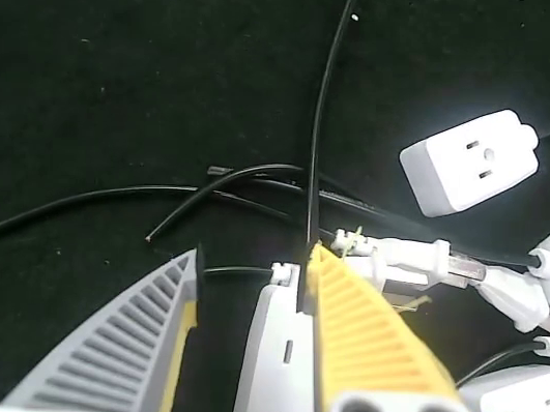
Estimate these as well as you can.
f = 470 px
Give me the difference in range between point (316,101) and point (126,146), the first being farther. I need it in inches. Round it. Reply in plain English.
With point (126,146) set to zero depth, point (316,101) sits at 1 inch.
How far into the scene is point (62,21), counting from the camera, in inches? Round it. Reply in plain English.
Seen from the camera, point (62,21) lies at a depth of 6 inches.
Point (73,154) or point (237,25): which one is farther away from the camera? Reply in plain English.
Of point (73,154) and point (237,25), the one farther from the camera is point (237,25).
How far are point (316,101) and point (62,21) from each other, in inches? Round it. Reply in plain English.
The real-world distance between point (316,101) and point (62,21) is approximately 4 inches.
If I'm looking through this camera, how far away is point (227,1), in inches? Round it. Reply in plain English.
Point (227,1) lies at roughly 7 inches from the camera.
Say the depth of point (424,27). I need it in inches. Round it. Reply in plain English.
The range from the camera to point (424,27) is 8 inches.
